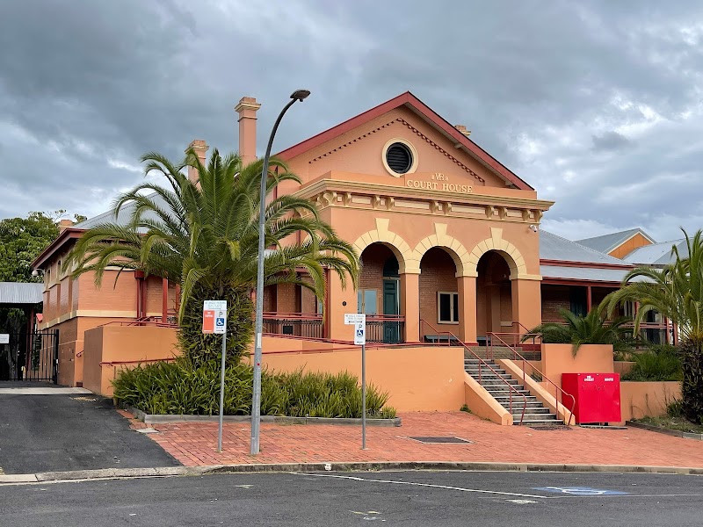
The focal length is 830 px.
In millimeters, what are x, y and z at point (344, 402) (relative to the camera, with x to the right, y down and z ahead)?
(-182, 3399, 20203)

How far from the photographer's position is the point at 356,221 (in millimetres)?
26266

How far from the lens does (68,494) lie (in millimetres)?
11398

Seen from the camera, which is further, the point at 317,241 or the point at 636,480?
the point at 317,241

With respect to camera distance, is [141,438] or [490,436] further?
[490,436]

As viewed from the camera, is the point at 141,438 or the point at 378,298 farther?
the point at 378,298

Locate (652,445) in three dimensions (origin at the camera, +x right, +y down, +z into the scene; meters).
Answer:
(7.37, 4.47, 20.28)

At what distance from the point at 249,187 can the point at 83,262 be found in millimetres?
4418

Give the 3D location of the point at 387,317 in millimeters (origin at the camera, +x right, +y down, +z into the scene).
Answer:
(1197, 1817, 27844)

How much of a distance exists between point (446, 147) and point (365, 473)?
18196 mm

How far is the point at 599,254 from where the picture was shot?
36.7 metres

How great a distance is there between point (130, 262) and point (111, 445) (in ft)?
19.8

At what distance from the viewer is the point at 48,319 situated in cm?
3228

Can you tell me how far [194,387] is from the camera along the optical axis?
1861 centimetres

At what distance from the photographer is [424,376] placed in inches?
925

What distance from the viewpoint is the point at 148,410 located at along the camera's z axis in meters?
18.3

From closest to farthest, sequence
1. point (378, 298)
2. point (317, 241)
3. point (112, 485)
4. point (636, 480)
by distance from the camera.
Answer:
point (112, 485), point (636, 480), point (317, 241), point (378, 298)

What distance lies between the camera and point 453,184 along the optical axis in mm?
28141

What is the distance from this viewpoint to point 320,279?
1834 centimetres

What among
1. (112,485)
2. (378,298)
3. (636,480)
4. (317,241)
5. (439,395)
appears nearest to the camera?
(112,485)

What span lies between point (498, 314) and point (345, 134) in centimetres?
906

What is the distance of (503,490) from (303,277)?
15.9m

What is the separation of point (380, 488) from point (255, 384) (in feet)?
14.0
